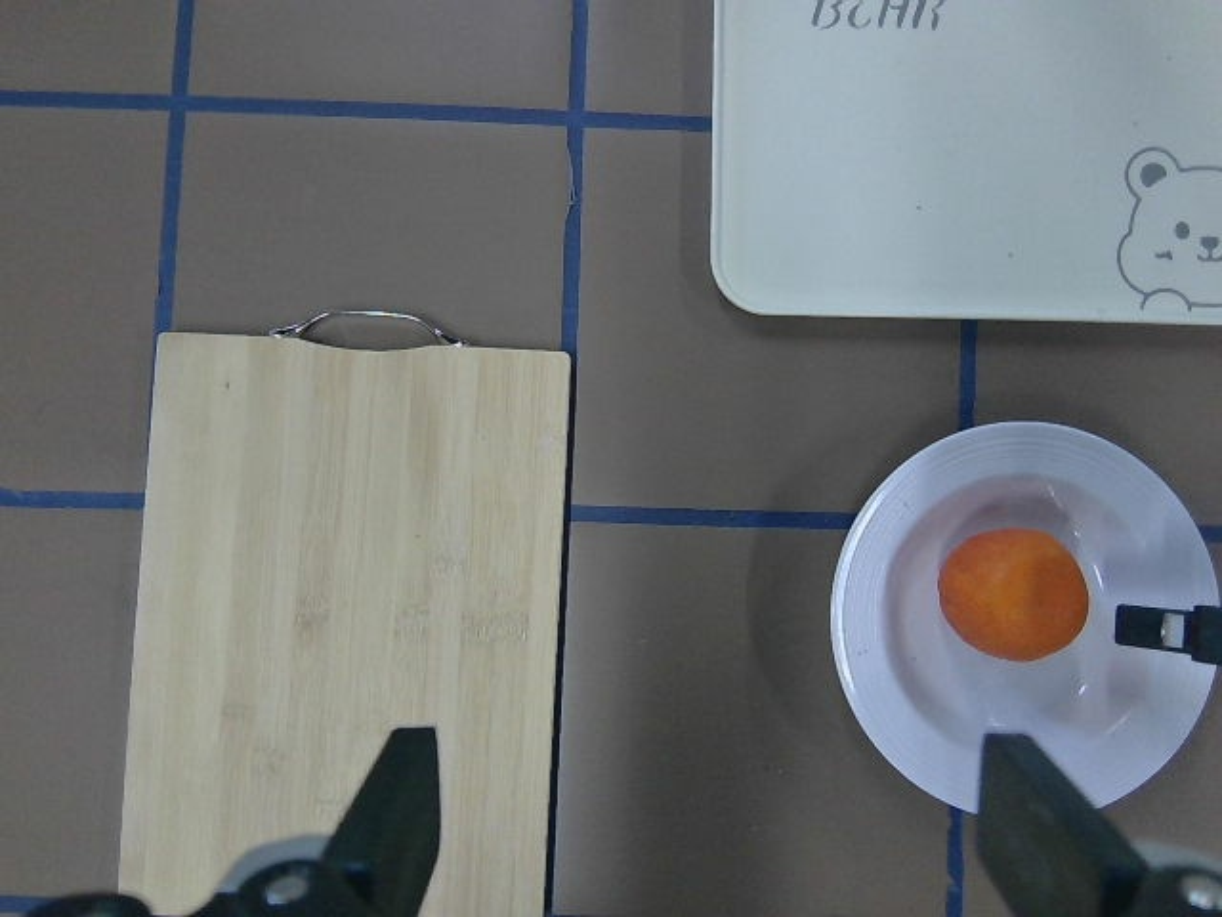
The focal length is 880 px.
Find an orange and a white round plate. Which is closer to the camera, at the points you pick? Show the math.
Orange: at (1012, 587), depth ~ 46.0 cm
White round plate: at (1110, 707), depth ~ 51.2 cm
Comparison: 46.0 < 51.2
Closer: orange
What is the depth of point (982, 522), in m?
0.519
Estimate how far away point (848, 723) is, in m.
0.525
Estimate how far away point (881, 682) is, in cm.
49.8
